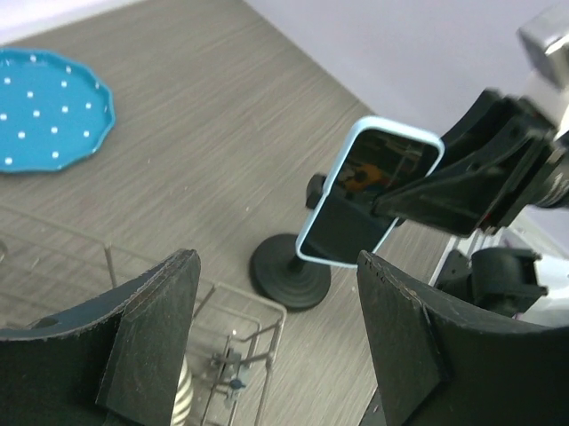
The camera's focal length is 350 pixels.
Identify whichever of the phone at (369, 200) and the surface at (90, 98) lies farther from the camera.
The surface at (90, 98)
How far from the camera would you say the surface at (139, 177) is? Round it. Say it as you would aloud.
Forty-seven centimetres
How far is the surface at (449, 13) located from the surface at (139, 177)? Round it. Say it as you would aloud.
Fifty-six centimetres
Compare the surface at (449, 13) with the surface at (406, 67): which one is closer to the camera?
The surface at (449, 13)
In this picture, how far from the camera is the surface at (340, 410)? Round it. Say it as you would aloud.
Forty-three centimetres
Estimate the true distance between the phone at (369, 200) and the surface at (36, 184). Round it. Say it as you would aloud.
Forty centimetres
What's the distance from my viewpoint to the surface at (36, 184)? Round it. Say it as you would aloud.
Forty-two centimetres
Quick one: depth of the surface at (70, 135)? Round it. Say it as you would aloud.
Forty-five centimetres
